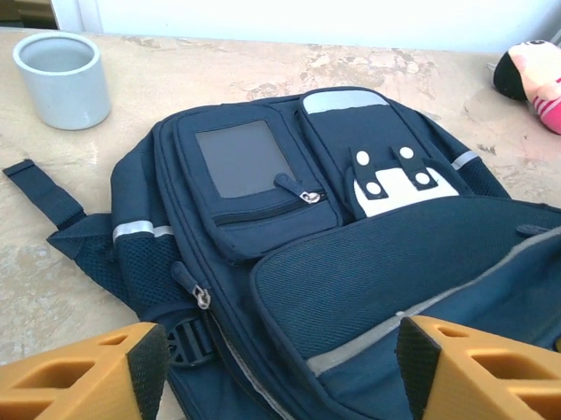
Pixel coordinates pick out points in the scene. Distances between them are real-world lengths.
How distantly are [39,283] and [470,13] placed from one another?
82.5 cm

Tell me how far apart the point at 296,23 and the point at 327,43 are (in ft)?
0.218

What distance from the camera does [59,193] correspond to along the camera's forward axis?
314 mm

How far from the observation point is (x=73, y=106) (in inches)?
13.61

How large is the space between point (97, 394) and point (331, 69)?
1.884ft

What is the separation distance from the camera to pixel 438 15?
2.171 ft

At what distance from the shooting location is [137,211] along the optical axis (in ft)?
0.800

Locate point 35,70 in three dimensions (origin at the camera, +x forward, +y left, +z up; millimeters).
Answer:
(310, 223, 127)

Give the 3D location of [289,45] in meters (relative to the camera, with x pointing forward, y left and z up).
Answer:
(0.576, -0.015, 0.273)

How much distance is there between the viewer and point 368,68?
23.11 inches

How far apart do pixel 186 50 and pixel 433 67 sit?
17.36 inches

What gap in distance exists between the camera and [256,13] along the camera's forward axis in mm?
568

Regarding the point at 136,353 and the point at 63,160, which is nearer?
the point at 136,353

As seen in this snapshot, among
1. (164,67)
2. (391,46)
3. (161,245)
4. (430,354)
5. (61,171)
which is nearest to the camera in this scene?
(430,354)

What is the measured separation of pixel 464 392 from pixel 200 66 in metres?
0.512

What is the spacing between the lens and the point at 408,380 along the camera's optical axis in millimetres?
88

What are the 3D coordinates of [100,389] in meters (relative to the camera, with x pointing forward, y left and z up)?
(0.062, 0.033, -0.033)

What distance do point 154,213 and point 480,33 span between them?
78.8 centimetres

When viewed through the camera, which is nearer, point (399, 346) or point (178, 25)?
point (399, 346)

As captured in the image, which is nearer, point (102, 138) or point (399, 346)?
point (399, 346)

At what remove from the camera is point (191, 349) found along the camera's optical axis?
0.223 m

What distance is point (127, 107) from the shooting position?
1.346 feet

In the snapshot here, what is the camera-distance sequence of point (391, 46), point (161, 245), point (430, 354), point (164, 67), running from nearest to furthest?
point (430, 354) < point (161, 245) < point (164, 67) < point (391, 46)
